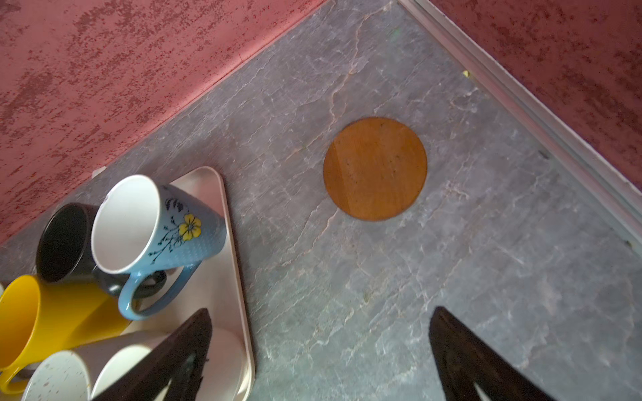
Camera distance of the surface at (483, 292)? Round it.
around 19 centimeters
Where in the image do you see a wooden disc, and how far from the camera (in centimetres)?
(375, 169), 24 centimeters
